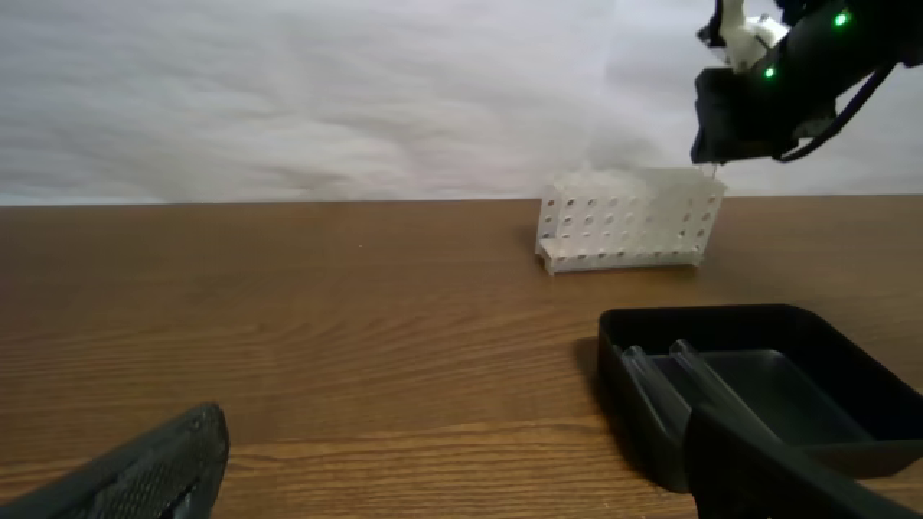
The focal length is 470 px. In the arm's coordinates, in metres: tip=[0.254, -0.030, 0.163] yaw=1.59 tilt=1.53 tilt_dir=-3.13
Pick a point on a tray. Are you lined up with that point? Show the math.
Tray: pixel (791, 398)
Where the gripper would land if it went straight down: below the picture
Gap right in the picture ~ 0.255 m
Gap up in the picture ~ 0.191 m
Picture right, in the arm's axes = (cos(yaw), sin(yaw)) = (cos(1.59), sin(1.59)) = (-0.019, 1.000)
Picture up, in the arm's axes = (-sin(yaw), cos(yaw)) = (-1.000, -0.019)
Move = gap right * picture right + gap up * picture up = 0.255 * (-0.019, 1.000) + 0.191 * (-1.000, -0.019) = (-0.196, 0.251) m
Target = tip + move = (0.254, -0.030) + (-0.196, 0.251) = (0.058, 0.221) m
Distance to move = sqrt((-0.196)**2 + 0.251**2) = 0.318 m
Lined up (within 0.02 m)? 0.318 >= 0.02, so no
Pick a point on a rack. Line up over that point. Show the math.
Rack: pixel (630, 221)
Where the gripper would land if it went straight down: below the picture
Gap right in the picture ~ 0.178 m
Gap up in the picture ~ 0.376 m
Picture right, in the arm's axes = (cos(yaw), sin(yaw)) = (cos(1.59), sin(1.59)) = (-0.019, 1.000)
Picture up, in the arm's axes = (-sin(yaw), cos(yaw)) = (-1.000, -0.019)
Move = gap right * picture right + gap up * picture up = 0.178 * (-0.019, 1.000) + 0.376 * (-1.000, -0.019) = (-0.379, 0.171) m
Target = tip + move = (0.254, -0.030) + (-0.379, 0.171) = (-0.125, 0.141) m
Distance to move = sqrt((-0.379)**2 + 0.171**2) = 0.416 m
Lined up already (within 0.02 m)? 0.416 >= 0.02, so no
